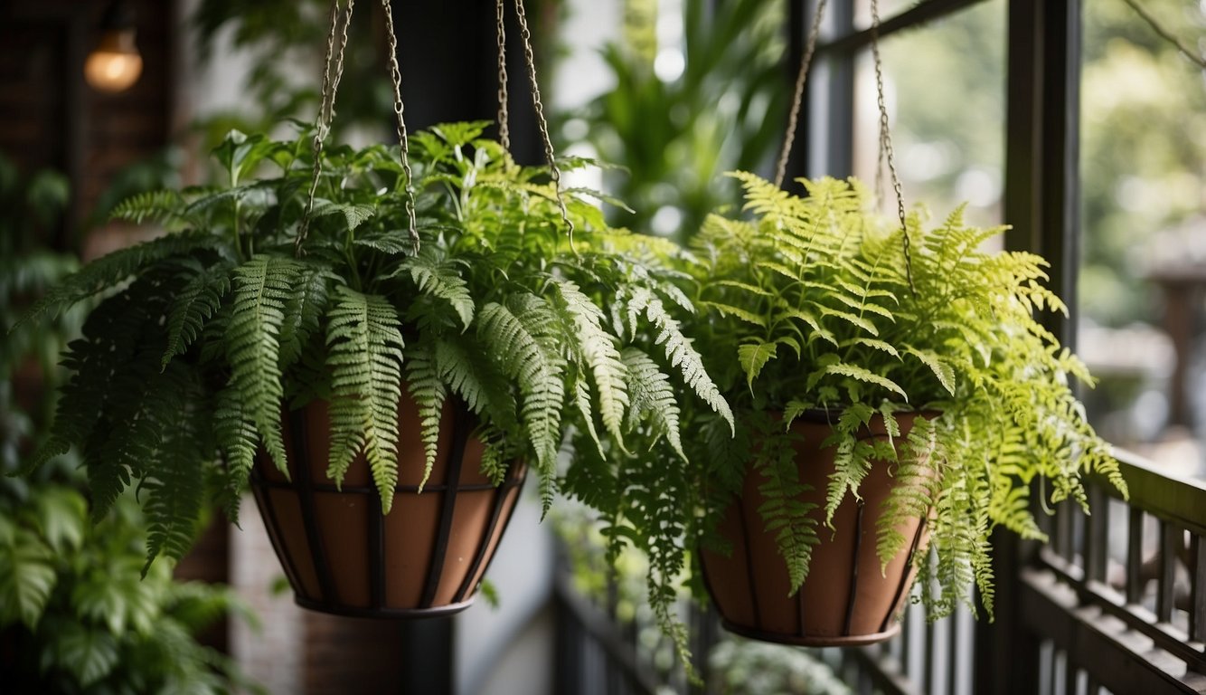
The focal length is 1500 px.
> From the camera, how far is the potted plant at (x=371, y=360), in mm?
approximately 1620 mm
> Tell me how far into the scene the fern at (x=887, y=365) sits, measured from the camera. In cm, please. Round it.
approximately 178 cm
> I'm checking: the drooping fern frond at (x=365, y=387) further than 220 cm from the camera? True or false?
false
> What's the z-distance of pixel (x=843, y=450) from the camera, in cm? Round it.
approximately 170 cm
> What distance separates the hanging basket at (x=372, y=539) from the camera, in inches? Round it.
approximately 70 in
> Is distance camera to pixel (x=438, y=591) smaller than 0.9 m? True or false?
false
